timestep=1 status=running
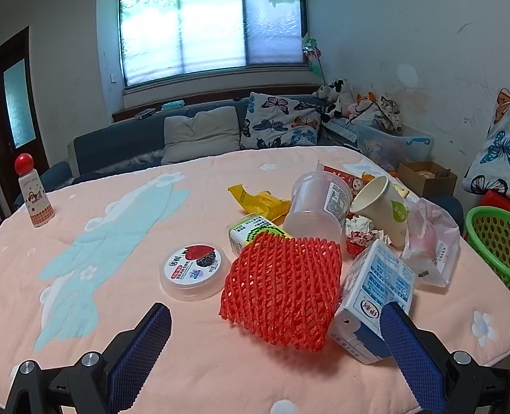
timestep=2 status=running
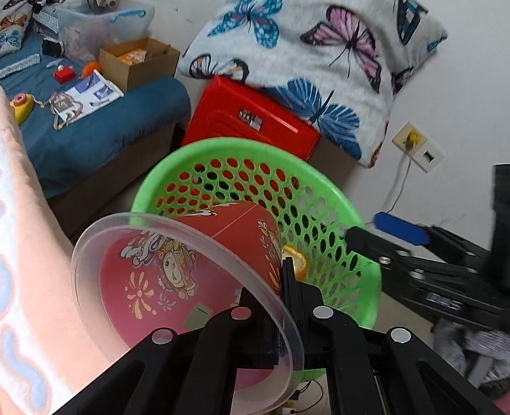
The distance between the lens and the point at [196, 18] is 70.9 centimeters.
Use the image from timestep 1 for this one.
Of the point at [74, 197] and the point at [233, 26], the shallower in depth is the point at [74, 197].
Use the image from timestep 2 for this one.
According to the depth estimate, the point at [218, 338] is 6.9 centimeters from the camera.
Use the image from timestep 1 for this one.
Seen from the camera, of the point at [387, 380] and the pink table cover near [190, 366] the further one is the pink table cover near [190, 366].
